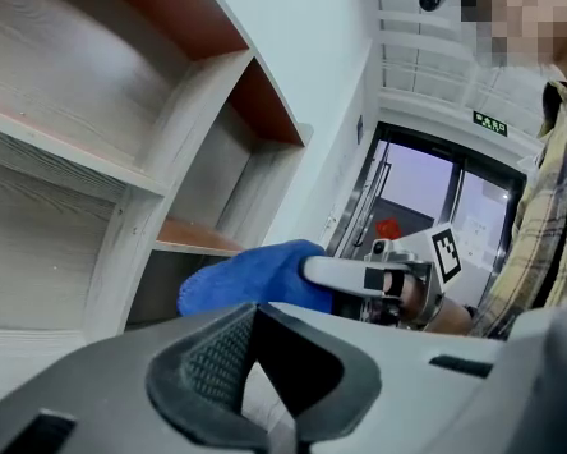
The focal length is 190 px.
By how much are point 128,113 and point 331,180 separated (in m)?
1.27

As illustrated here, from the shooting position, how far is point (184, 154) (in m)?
0.19

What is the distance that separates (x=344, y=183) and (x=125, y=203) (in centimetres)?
173.1

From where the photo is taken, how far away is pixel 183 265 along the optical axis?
1.386ft

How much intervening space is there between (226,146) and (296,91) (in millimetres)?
331

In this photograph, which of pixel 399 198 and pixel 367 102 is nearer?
pixel 367 102

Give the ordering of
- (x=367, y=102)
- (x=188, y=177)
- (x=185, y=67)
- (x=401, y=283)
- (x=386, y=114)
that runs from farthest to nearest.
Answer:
(x=386, y=114) > (x=367, y=102) > (x=188, y=177) > (x=185, y=67) > (x=401, y=283)

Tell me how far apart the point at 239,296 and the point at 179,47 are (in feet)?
1.19

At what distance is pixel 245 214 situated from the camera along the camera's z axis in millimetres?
447

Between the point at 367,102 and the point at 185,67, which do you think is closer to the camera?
the point at 185,67

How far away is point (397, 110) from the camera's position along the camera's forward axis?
178.7 centimetres

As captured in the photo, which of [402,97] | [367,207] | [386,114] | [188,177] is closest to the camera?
[188,177]

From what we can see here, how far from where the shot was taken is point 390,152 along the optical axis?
91.30 inches

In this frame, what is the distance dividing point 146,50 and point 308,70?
1.753 ft

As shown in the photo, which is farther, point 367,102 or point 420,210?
point 420,210

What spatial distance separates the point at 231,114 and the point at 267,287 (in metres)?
0.38

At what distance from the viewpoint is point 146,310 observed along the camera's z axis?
36.4cm

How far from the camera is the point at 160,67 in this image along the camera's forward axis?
201 mm

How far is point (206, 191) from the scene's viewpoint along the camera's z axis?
399mm

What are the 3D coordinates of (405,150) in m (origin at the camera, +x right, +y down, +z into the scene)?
(1.569, -0.939, 2.172)

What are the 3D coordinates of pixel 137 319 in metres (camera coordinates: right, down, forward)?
(-0.327, 0.220, 0.347)

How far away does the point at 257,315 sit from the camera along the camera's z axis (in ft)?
0.33

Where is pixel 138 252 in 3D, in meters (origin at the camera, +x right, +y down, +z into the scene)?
(-0.167, 0.032, 0.186)
